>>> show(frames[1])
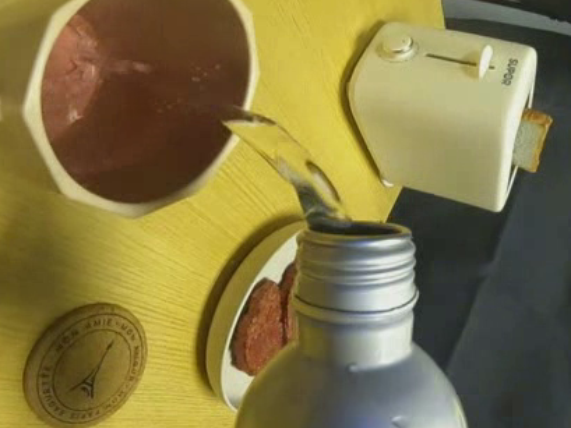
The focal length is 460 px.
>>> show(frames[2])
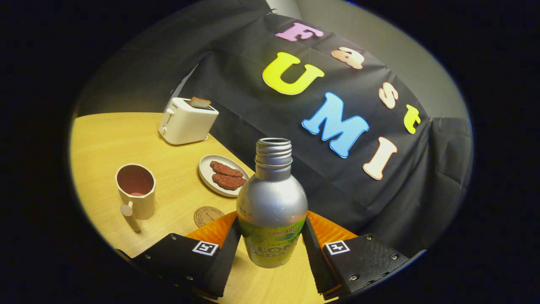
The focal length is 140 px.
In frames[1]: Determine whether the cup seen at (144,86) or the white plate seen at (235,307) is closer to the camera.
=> the cup
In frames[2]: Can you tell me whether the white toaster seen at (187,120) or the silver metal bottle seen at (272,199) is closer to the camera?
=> That would be the silver metal bottle.
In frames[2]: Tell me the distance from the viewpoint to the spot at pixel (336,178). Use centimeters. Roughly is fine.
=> 73 centimeters.
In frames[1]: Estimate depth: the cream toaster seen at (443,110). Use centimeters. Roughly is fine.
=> It's roughly 38 centimeters from the lens.
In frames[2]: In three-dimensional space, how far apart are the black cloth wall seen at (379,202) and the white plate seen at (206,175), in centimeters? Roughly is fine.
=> Roughly 103 centimeters.
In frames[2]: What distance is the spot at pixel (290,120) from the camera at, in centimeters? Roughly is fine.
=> Roughly 72 centimeters.
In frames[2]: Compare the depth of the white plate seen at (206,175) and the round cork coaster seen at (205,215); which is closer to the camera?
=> The round cork coaster is nearer.
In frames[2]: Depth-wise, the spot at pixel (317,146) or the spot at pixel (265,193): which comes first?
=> Going with the spot at pixel (265,193).
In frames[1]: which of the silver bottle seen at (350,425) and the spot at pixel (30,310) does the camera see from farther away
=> The spot at pixel (30,310) is further away.
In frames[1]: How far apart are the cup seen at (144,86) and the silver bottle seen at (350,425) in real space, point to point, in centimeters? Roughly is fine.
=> Estimated: 17 centimeters.
